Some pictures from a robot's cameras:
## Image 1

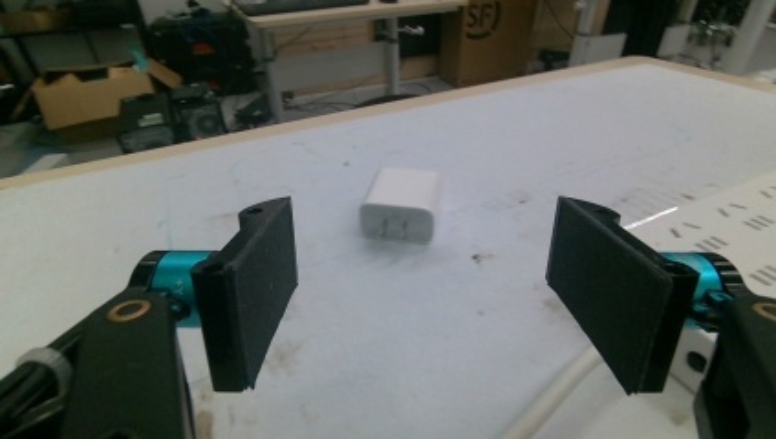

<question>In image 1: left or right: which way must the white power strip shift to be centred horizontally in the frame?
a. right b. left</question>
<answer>b</answer>
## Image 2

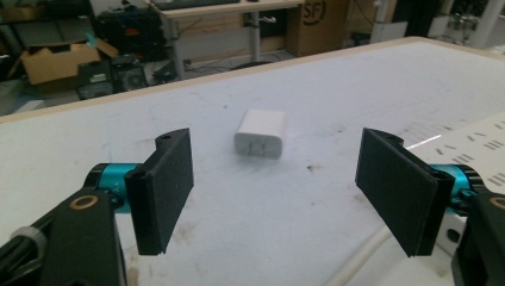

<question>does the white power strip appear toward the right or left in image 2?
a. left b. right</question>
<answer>b</answer>
